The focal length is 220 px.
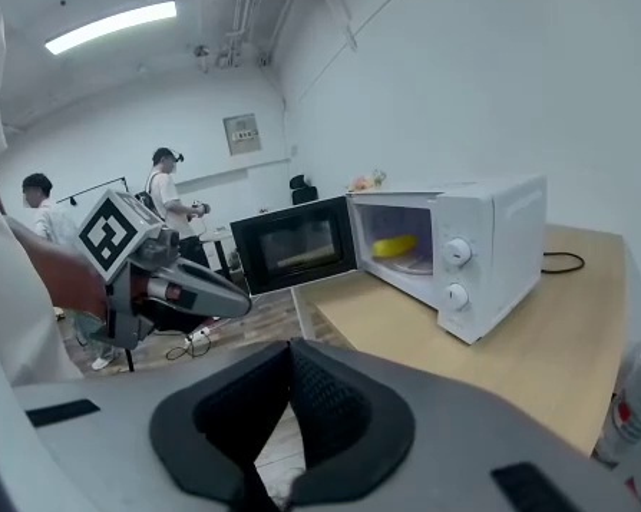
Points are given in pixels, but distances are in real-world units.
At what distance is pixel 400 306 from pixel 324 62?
2171 millimetres

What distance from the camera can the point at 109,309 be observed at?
162 millimetres

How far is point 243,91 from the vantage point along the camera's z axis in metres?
2.471

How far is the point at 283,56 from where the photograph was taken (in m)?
2.107

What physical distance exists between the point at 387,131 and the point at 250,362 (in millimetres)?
1627

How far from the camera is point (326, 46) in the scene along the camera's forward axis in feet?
4.709

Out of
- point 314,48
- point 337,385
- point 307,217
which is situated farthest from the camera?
point 314,48

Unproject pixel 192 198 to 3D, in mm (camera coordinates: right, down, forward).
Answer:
(-1774, -785, 2630)

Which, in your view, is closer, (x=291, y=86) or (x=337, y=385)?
(x=337, y=385)

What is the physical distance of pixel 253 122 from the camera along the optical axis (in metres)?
2.672

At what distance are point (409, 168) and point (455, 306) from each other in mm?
1248

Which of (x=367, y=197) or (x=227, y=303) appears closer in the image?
(x=227, y=303)

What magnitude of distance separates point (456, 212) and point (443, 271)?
103 mm

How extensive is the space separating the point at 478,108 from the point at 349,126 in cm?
113.1

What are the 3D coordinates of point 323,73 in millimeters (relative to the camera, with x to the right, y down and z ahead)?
(77, -1724, 1662)

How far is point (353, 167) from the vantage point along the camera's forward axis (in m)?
1.860

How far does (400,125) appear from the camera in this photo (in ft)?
4.032

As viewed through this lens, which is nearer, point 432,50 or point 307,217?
point 307,217

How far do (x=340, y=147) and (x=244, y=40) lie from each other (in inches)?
79.60

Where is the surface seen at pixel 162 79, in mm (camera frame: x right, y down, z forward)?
(-2124, -2423, 1931)

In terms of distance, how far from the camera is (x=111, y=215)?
0.460ft

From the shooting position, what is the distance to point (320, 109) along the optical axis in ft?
6.405

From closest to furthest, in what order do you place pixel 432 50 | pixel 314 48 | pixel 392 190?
pixel 392 190 < pixel 432 50 < pixel 314 48
